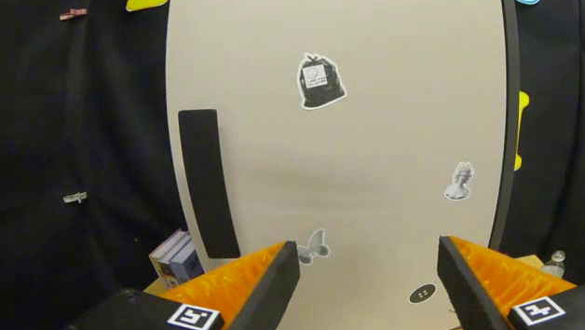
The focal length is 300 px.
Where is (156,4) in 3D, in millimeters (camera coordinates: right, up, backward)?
(-446, 512, -739)

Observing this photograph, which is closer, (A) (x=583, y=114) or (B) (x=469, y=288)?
(B) (x=469, y=288)

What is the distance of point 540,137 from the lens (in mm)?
772

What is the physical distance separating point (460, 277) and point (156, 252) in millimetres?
608

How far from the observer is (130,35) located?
78.1cm

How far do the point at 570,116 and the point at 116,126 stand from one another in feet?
4.989

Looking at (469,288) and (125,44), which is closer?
(469,288)

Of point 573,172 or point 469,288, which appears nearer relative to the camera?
point 469,288

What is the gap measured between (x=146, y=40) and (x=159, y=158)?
15.87 inches

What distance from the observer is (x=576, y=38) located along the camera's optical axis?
0.622 meters

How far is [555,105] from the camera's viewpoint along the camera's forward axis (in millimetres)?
724

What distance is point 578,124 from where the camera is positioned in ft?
2.364

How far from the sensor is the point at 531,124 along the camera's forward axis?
764mm

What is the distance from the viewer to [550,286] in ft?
0.240

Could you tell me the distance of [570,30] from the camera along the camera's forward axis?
0.618 m

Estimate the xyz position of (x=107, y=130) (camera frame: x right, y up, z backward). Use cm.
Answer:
(-60.3, 9.2, -84.9)

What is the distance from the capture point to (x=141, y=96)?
83.6 cm

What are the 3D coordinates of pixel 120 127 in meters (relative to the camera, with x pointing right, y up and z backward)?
(-0.549, 0.104, -0.850)

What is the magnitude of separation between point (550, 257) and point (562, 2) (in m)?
1.182

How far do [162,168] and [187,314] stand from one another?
34.57 inches

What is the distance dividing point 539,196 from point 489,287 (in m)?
1.107
